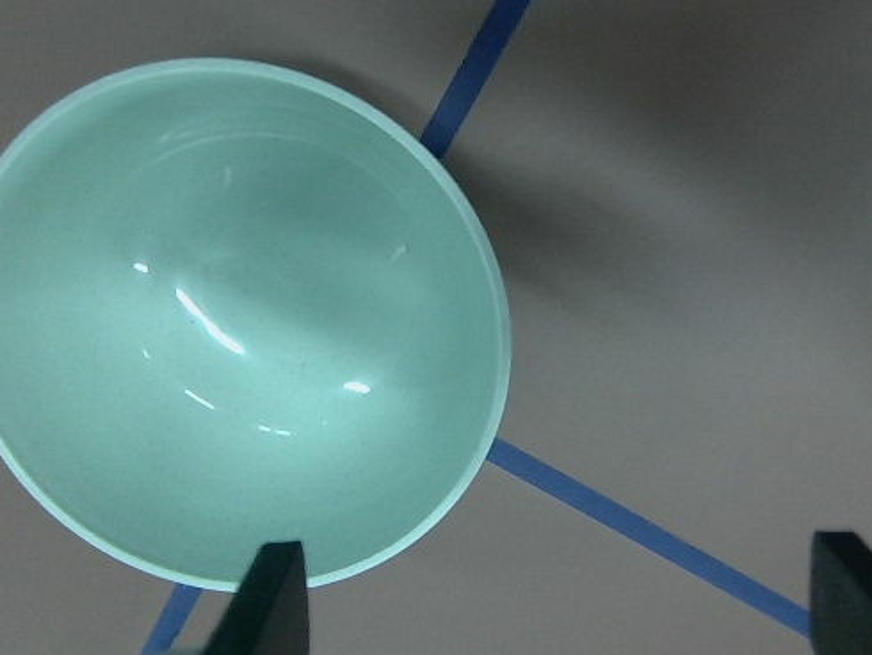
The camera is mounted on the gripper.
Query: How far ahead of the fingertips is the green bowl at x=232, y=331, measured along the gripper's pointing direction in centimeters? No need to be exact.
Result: 11 centimeters.
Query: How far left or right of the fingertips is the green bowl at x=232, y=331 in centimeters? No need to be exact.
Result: Left 10 centimeters.
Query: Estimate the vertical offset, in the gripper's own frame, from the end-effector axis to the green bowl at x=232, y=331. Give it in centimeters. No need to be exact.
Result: Up 2 centimeters.
